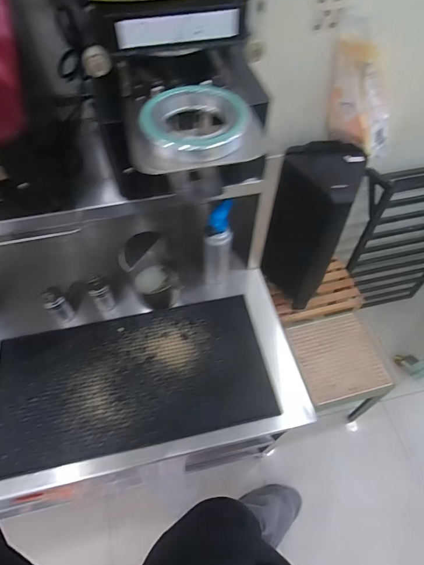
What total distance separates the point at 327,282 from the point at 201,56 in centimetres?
106.2

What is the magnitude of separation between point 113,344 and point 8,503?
390mm

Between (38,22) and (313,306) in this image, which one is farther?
(313,306)

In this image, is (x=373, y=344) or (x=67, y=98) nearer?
(x=67, y=98)

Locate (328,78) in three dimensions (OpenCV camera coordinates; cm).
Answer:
(28.8, -50.5, 81.7)

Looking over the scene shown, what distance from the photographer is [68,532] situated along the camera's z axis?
1.00m

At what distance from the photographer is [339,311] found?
4.036ft

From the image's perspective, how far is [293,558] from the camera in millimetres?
1285

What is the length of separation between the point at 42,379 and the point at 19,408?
0.07 meters

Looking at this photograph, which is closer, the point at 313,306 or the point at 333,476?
the point at 313,306

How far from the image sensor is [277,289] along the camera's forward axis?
115.3cm

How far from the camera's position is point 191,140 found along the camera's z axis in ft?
1.35

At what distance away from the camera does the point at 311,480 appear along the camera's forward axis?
4.582ft

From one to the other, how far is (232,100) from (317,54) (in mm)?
537

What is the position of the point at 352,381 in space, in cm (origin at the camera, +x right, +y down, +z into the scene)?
(45.0, 31.7, 106.5)

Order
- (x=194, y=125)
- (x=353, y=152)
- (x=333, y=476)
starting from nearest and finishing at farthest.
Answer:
(x=194, y=125) < (x=353, y=152) < (x=333, y=476)

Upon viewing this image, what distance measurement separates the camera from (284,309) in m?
1.23

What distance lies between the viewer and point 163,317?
80.5cm

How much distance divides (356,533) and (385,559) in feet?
0.37

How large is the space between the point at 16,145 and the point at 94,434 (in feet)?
1.76

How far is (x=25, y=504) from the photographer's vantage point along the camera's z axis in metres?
0.72

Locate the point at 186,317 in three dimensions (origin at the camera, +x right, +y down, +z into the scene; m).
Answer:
(-0.063, 0.087, 0.810)

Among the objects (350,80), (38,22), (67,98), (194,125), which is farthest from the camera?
(350,80)
